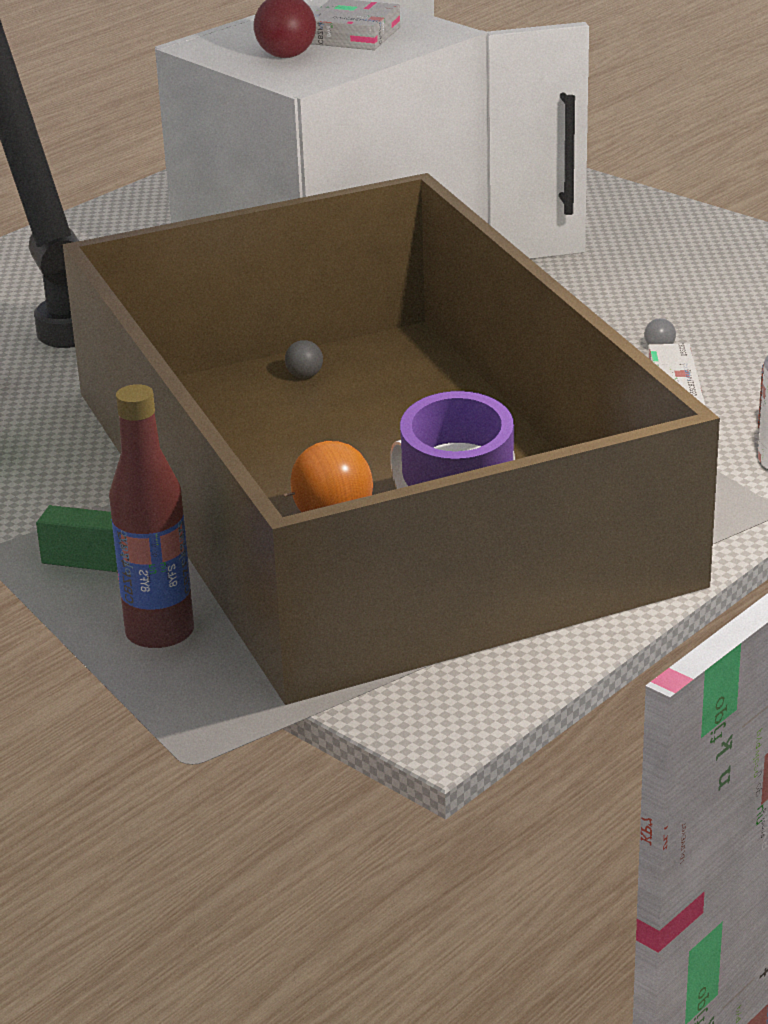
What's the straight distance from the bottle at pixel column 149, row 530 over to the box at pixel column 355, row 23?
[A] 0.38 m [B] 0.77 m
[B]
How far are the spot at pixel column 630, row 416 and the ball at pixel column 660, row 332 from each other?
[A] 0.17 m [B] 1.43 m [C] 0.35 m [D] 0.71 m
[C]
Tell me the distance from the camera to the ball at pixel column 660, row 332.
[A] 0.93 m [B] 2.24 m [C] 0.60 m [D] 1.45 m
[B]
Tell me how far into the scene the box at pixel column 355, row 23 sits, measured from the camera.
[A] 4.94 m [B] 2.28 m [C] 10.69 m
[B]
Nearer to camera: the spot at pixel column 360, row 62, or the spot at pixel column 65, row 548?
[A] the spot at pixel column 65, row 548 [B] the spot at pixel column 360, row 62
[A]
